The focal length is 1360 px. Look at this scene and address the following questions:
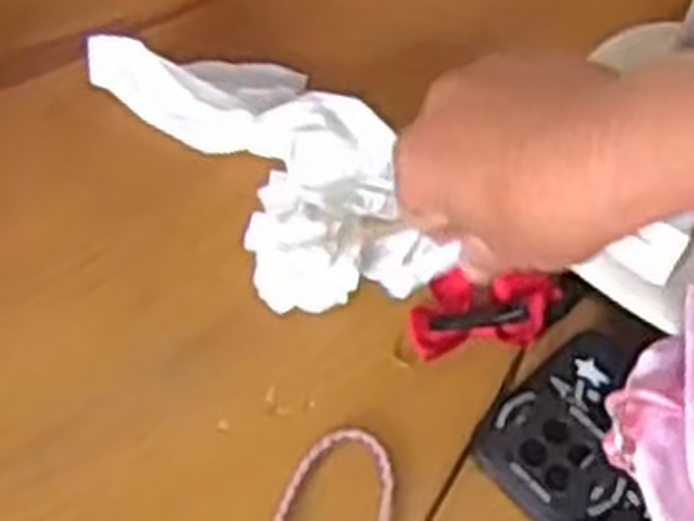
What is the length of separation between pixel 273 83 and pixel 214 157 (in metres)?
0.043

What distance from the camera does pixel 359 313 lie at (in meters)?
0.563

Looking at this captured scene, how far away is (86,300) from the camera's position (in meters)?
0.552

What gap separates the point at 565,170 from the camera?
41.9 centimetres

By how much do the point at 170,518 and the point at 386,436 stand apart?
0.090m

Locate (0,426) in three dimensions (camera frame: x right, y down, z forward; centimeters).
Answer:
(-13.6, 6.5, 53.0)

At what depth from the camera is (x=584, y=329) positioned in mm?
559

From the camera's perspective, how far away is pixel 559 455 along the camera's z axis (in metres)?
0.526

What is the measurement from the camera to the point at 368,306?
56.5 cm

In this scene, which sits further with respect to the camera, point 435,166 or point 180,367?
point 180,367

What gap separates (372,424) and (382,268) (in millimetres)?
63

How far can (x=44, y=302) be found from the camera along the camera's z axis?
0.553 metres

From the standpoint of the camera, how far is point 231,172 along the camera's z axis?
593 mm

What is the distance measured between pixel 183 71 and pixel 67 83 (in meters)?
0.053

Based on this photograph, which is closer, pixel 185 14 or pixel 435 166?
pixel 435 166

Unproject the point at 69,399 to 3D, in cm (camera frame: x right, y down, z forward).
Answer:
(-11.0, 5.5, 53.5)

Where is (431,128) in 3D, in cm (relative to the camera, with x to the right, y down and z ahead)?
(2.9, -4.5, 46.2)

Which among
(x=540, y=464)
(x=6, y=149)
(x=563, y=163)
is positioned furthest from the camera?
(x=6, y=149)

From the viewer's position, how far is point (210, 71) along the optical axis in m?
0.608

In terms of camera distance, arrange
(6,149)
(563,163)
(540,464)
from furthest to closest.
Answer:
(6,149) → (540,464) → (563,163)

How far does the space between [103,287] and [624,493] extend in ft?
0.730

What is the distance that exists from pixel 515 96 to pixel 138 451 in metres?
0.205

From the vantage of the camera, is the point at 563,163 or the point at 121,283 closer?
the point at 563,163
